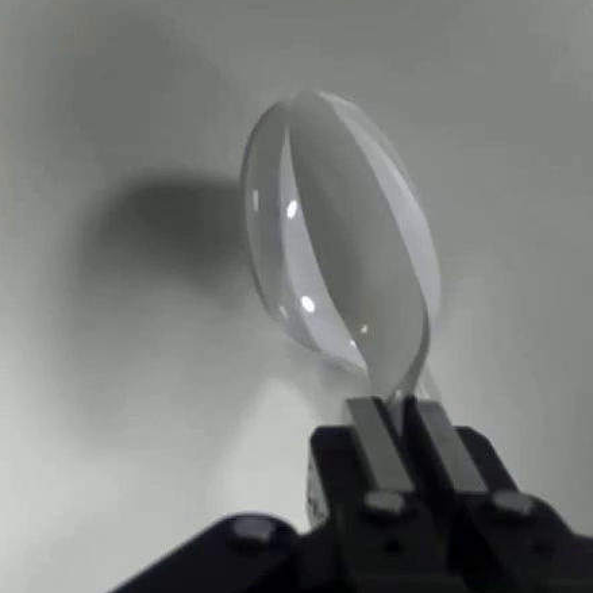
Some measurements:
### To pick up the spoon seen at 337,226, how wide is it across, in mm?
34 millimetres

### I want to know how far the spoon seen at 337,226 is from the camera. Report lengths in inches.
6.8 inches

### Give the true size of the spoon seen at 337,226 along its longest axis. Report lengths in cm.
5.4 centimetres

